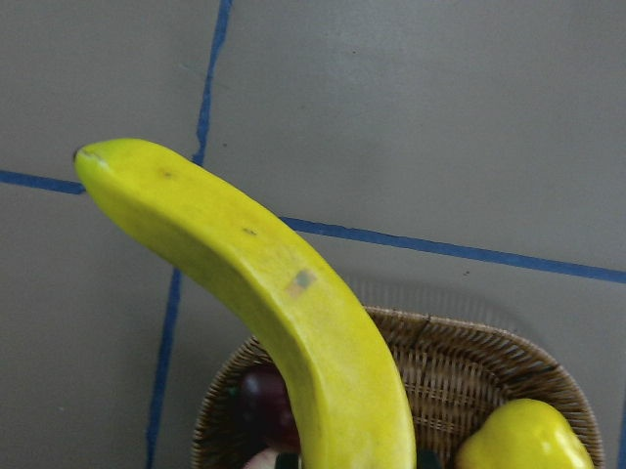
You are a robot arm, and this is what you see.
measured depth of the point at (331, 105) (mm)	391
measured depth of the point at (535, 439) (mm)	317
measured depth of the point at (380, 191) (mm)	390
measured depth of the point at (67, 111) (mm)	382
